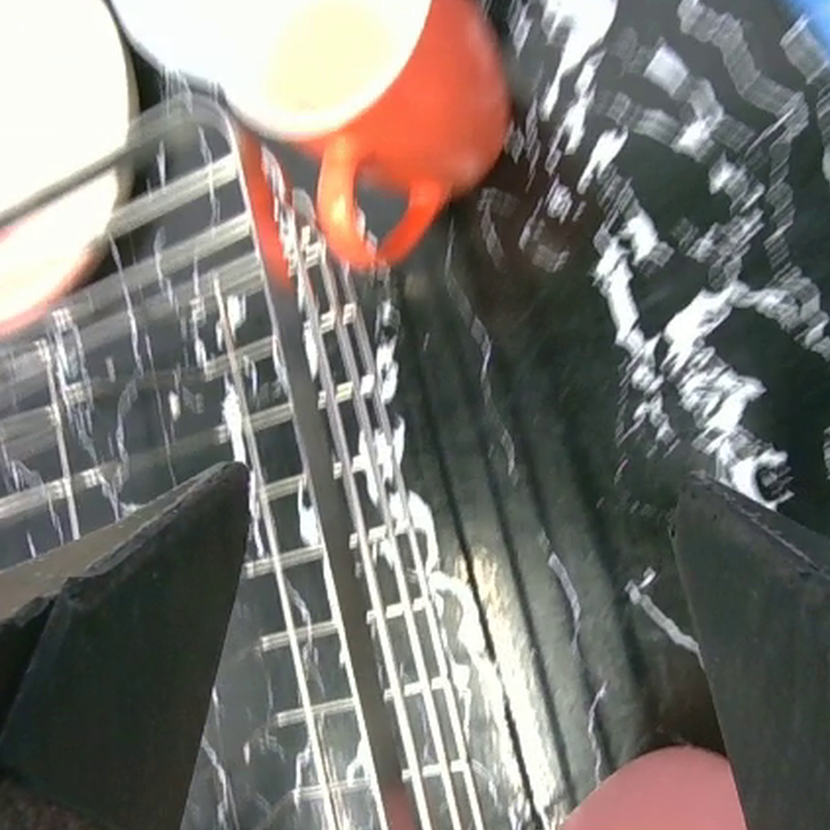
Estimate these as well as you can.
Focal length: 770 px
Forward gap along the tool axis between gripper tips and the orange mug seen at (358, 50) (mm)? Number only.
193

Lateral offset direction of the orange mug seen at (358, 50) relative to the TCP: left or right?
left

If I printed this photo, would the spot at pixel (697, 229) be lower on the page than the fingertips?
no

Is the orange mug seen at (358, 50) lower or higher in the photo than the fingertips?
higher

